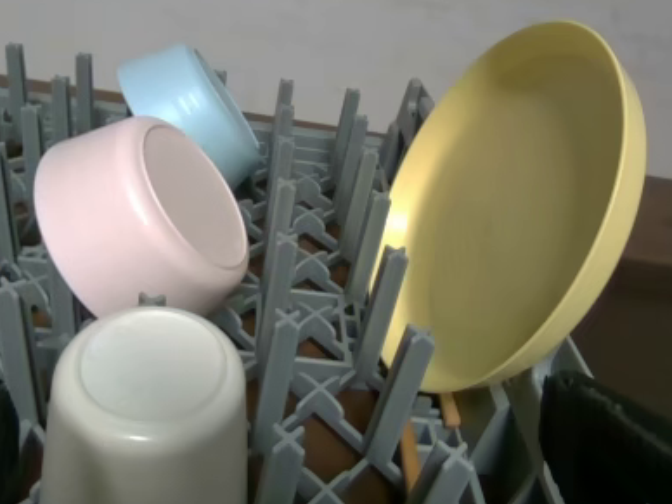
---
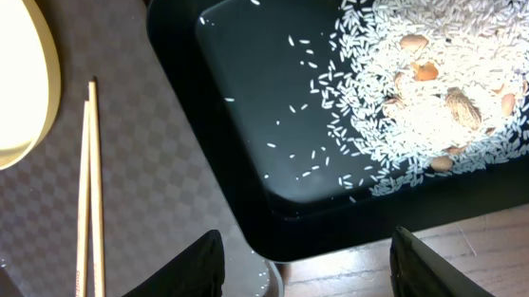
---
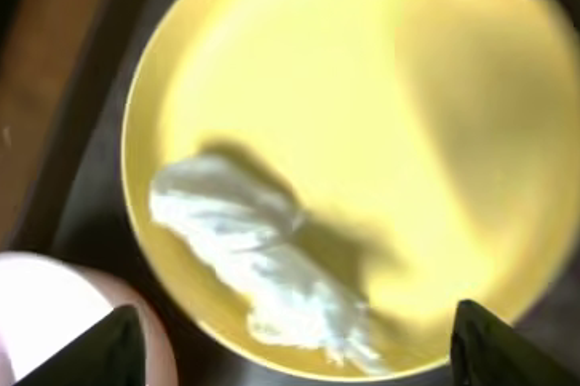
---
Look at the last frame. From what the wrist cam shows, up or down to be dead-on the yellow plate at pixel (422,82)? Up
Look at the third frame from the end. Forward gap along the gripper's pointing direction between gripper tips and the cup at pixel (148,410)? 4.5 centimetres
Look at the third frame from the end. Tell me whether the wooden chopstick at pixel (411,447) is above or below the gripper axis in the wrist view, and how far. Down: 14.6 centimetres
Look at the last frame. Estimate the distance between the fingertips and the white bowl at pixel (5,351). 20.9 centimetres
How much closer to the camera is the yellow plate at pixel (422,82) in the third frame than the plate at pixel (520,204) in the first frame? 5.5 centimetres
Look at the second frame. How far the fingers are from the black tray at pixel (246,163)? 14.5 centimetres
